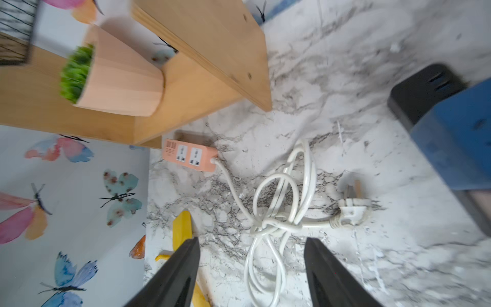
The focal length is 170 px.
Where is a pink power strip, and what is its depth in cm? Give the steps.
Location: (190, 155)
Edge pixels: (187, 166), (192, 143)
Apparent size = sqrt((192 - 187)**2 + (166 - 143)**2) = 24 px
Actual size ~ 4.8 cm
Depth = focal length * actual size / apparent size = 170 * 4.8 / 24 = 34.0 cm
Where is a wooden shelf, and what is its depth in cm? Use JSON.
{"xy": [206, 40], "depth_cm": 18.5}
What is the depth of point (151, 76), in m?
0.335
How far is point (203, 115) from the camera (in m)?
0.299
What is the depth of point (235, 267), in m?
0.307
